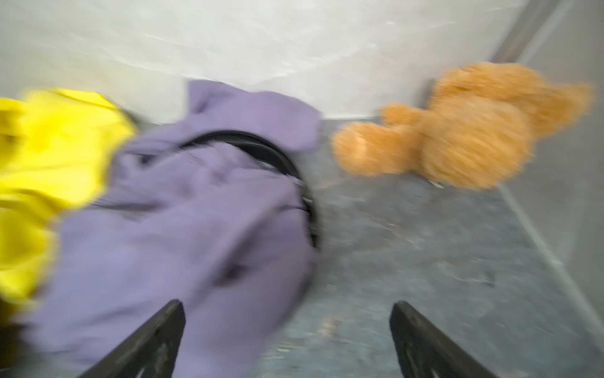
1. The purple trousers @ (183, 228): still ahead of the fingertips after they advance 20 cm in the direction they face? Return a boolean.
False
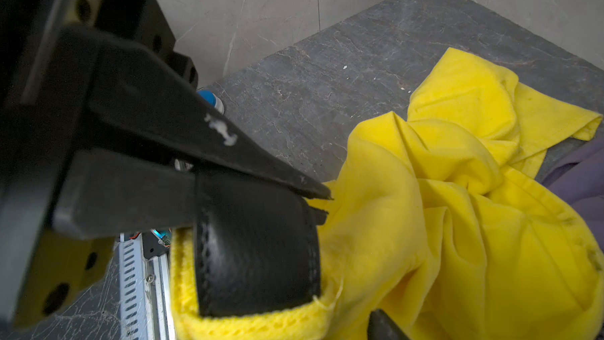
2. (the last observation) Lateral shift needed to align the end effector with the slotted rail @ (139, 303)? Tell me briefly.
Roughly 23.5 cm left for the slotted rail @ (139, 303).
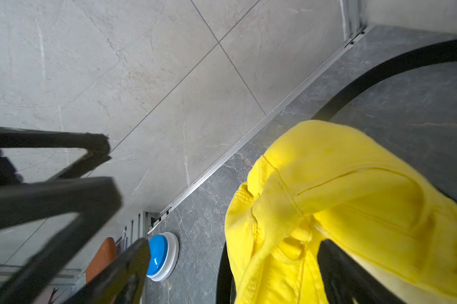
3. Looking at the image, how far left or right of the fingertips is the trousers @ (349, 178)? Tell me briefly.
Estimate: 9.1 cm right.
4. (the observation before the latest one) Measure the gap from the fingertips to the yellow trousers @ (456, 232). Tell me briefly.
21.8 cm away.
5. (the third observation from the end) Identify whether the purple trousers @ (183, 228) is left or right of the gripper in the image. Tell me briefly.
From what I can see, left.
